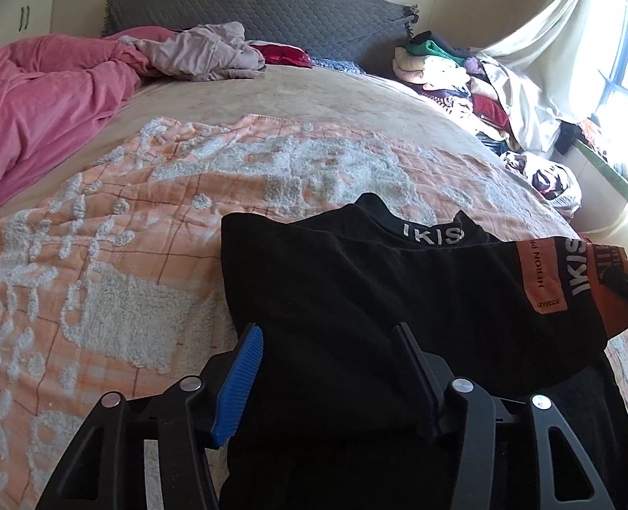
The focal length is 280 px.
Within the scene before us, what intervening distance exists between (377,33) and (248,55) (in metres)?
1.156

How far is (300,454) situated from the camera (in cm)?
11.7

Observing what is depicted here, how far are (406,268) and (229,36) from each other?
1052mm

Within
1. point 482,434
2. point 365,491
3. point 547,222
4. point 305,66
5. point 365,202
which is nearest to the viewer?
point 482,434

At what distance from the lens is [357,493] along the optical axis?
0.103 meters

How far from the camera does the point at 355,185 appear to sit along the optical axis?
341 mm

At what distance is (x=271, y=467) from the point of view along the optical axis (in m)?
0.110

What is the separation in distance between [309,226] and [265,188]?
8.3 centimetres

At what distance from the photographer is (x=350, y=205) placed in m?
0.262

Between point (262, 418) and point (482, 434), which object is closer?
point (482, 434)

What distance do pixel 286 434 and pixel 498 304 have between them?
0.580 ft

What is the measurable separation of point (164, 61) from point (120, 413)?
39.63 inches

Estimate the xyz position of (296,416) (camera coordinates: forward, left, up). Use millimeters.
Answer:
(123, 9, -79)

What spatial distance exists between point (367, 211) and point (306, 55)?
1.421m

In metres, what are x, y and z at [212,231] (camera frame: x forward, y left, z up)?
(0.237, 0.089, 0.020)

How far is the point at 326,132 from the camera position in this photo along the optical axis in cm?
47.0

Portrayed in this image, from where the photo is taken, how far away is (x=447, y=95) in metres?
1.255

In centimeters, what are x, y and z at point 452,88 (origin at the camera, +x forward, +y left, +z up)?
(125.1, -76.4, 94.2)

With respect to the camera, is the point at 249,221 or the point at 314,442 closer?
the point at 314,442

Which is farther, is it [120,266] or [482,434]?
[120,266]

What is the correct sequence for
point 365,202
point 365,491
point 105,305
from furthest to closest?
point 365,202
point 105,305
point 365,491

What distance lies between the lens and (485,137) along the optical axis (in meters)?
1.357

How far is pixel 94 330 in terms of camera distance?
0.485 feet
